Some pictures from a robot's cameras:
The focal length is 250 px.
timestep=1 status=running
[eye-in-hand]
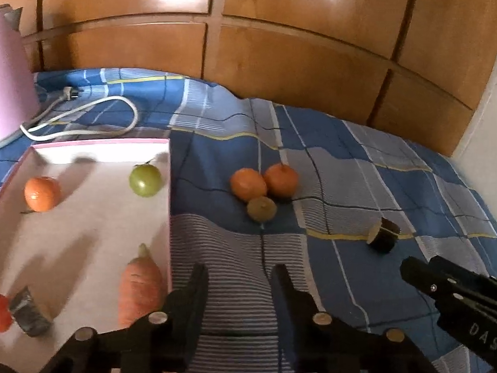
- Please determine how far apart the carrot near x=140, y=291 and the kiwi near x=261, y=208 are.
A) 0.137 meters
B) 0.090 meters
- A
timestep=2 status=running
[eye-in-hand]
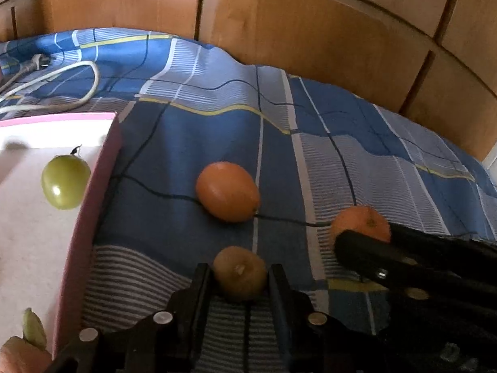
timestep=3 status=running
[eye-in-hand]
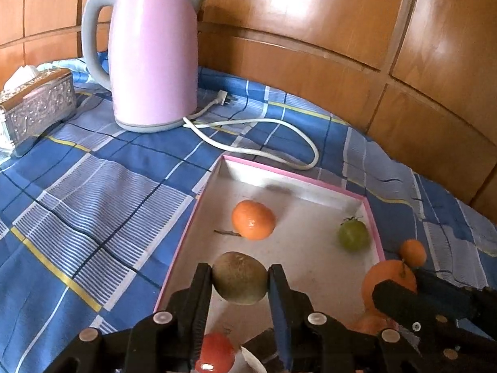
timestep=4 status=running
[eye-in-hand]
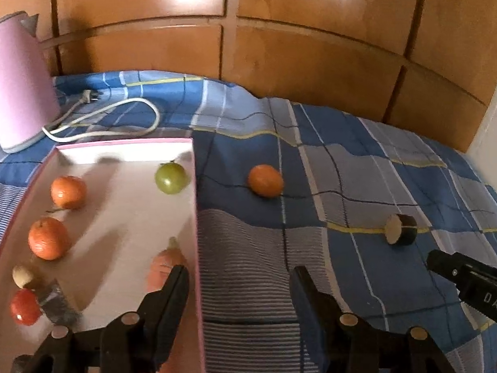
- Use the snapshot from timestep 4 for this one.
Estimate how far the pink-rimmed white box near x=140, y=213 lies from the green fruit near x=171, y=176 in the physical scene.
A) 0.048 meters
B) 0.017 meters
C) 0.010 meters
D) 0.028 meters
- A
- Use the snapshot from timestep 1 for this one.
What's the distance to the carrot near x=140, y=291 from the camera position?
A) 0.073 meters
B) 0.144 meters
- B
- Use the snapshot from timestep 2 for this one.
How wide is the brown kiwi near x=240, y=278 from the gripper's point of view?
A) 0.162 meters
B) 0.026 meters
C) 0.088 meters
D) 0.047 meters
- B
